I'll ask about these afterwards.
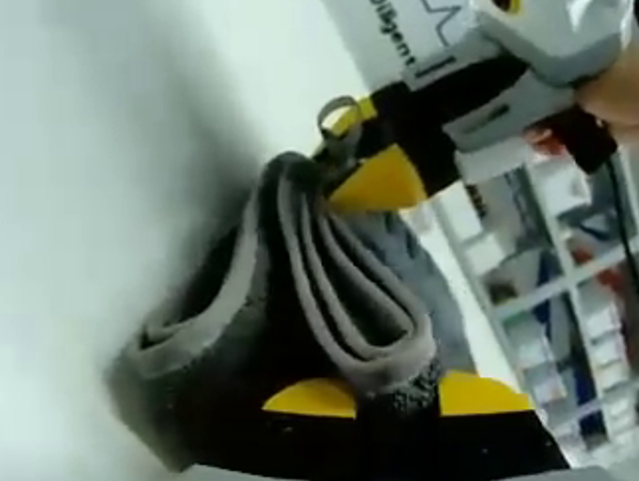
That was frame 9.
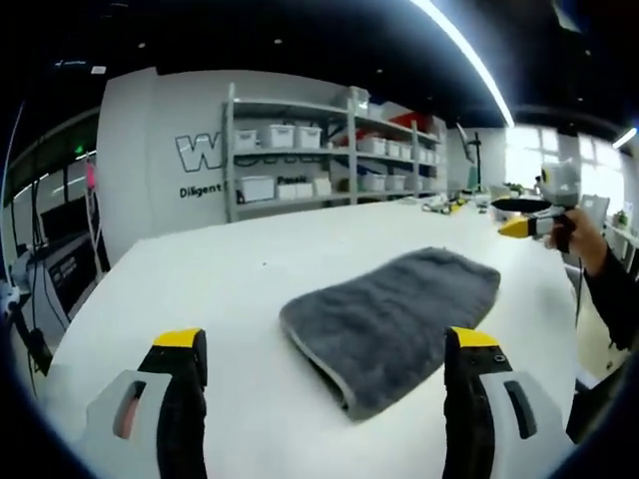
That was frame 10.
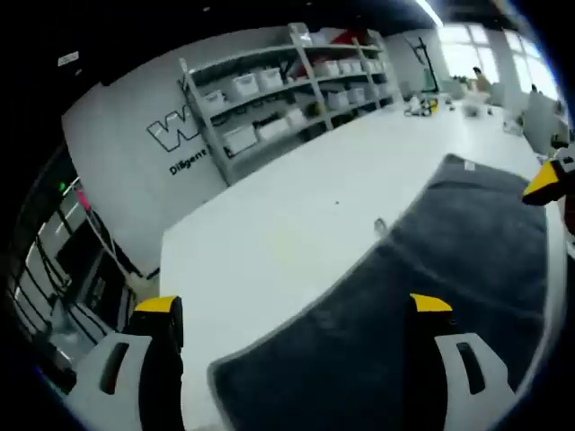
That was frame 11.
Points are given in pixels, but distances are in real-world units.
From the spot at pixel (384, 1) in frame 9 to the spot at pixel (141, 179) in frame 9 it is 265.3 cm.
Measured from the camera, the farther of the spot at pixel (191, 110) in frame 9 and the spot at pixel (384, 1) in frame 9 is the spot at pixel (384, 1) in frame 9.
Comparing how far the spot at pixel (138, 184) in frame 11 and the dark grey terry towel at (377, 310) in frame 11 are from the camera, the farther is the spot at pixel (138, 184) in frame 11.
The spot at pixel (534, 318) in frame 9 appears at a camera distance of 308.6 cm.
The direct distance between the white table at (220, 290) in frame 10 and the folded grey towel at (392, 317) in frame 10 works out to 29.7 cm.
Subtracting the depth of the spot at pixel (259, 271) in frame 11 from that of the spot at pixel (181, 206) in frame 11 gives 180.2 cm.
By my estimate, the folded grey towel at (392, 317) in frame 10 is 22.8 cm from the camera.
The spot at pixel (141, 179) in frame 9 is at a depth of 14.3 cm.
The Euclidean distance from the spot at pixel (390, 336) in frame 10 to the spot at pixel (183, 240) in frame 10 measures 77.9 cm.
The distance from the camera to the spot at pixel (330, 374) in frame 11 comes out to 14.9 cm.
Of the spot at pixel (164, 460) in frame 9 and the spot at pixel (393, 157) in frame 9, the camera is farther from the spot at pixel (393, 157) in frame 9.
